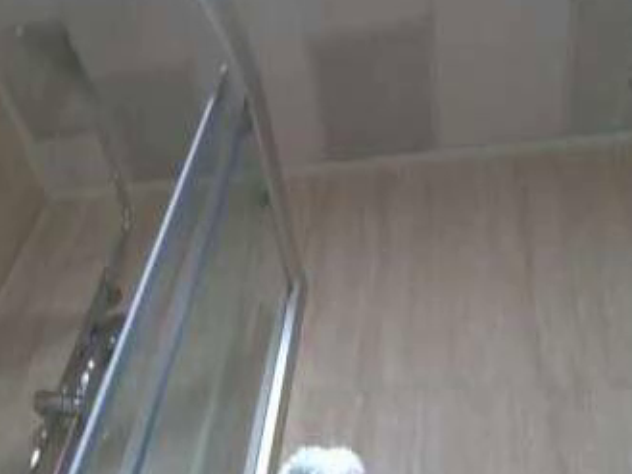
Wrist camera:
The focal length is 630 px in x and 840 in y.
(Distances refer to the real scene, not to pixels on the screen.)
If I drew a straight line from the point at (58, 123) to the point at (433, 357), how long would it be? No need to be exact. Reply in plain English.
Measured point to point, the point at (58, 123) and the point at (433, 357) are 0.9 meters apart.
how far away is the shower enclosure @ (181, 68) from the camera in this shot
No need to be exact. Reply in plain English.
Relative to the camera, the shower enclosure @ (181, 68) sits at a depth of 1.6 meters.
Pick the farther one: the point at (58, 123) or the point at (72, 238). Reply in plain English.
From the camera's viewpoint, the farther of the point at (58, 123) and the point at (72, 238) is the point at (72, 238).
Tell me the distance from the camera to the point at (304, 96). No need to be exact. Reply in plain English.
The range from the camera to the point at (304, 96) is 1.6 meters.
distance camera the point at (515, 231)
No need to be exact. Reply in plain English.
In camera coordinates, the point at (515, 231) has a depth of 1.4 meters.
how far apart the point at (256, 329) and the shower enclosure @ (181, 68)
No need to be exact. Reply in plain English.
Taking depth into account, the point at (256, 329) and the shower enclosure @ (181, 68) are 0.6 meters apart.
